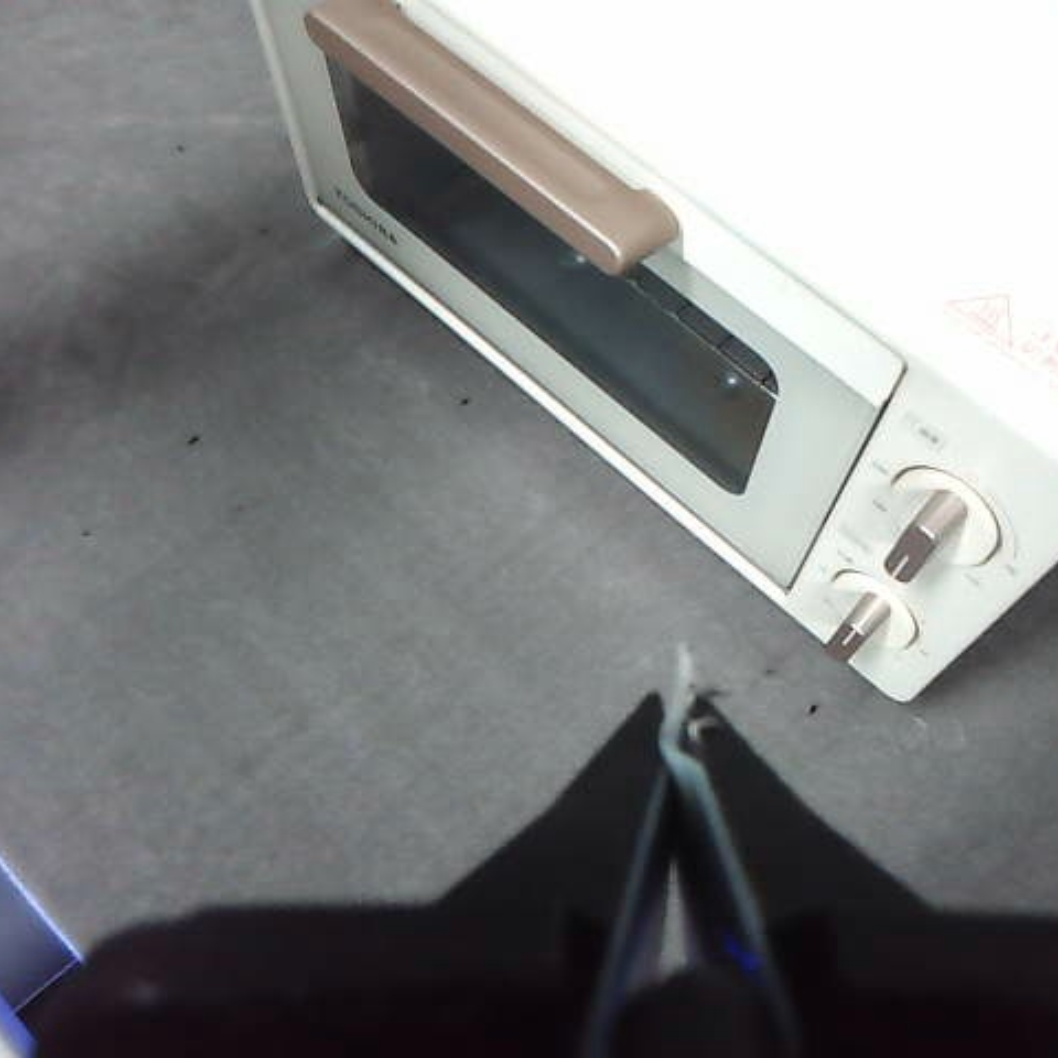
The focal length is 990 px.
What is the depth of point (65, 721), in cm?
38.5
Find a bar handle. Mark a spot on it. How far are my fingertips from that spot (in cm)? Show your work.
Where the fingertips would meet: pixel (677, 717), depth ~ 13.4 cm
Bar handle: pixel (613, 221), depth ~ 28.5 cm
Ahead = object depth - fingertip depth = 28.5 - 13.4 = 15.1 cm
Right of the fingertips ~ -1.8 cm
Down from the fingertips ~ -11.3 cm
Straight-line distance = sqrt(ahead**2 + right**2 + down**2) = sqrt(15.1**2 + (-1.8)**2 + (-11.3)**2) = 18.9 cm
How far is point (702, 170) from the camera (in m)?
0.282
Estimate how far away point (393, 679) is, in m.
0.408
